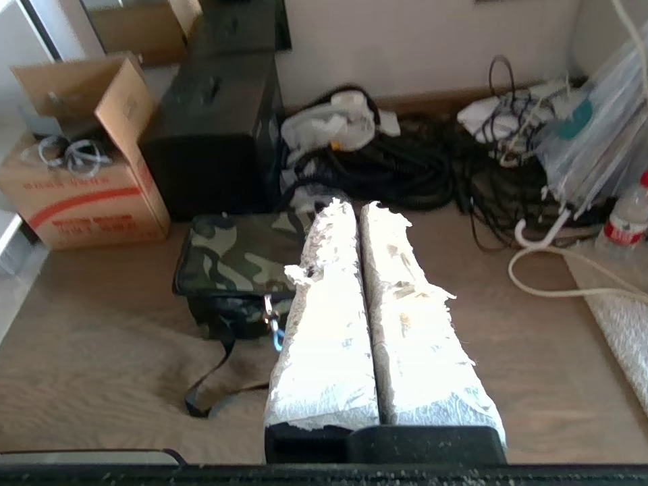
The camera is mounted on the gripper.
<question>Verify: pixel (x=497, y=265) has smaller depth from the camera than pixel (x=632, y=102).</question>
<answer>No.</answer>
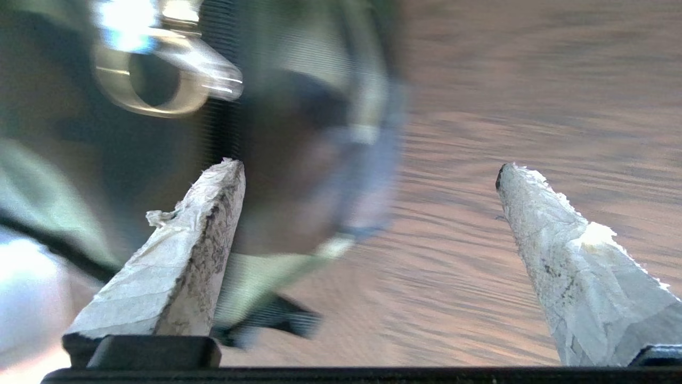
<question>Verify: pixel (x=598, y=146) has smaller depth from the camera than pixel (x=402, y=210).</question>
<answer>Yes.</answer>
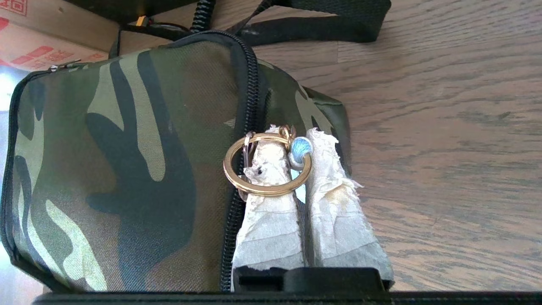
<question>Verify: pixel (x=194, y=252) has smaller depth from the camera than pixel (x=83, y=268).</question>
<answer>Yes.</answer>
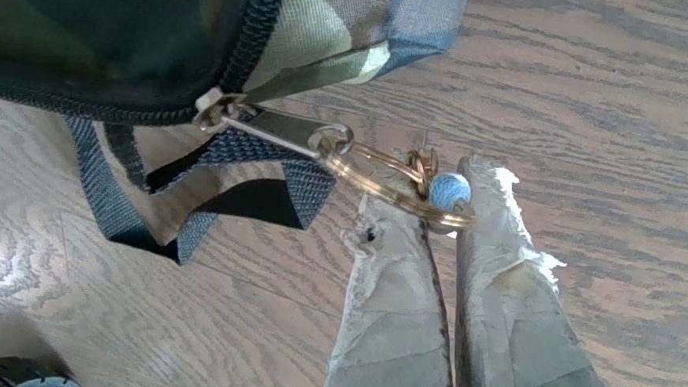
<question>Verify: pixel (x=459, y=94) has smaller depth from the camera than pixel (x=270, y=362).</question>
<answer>Yes.</answer>
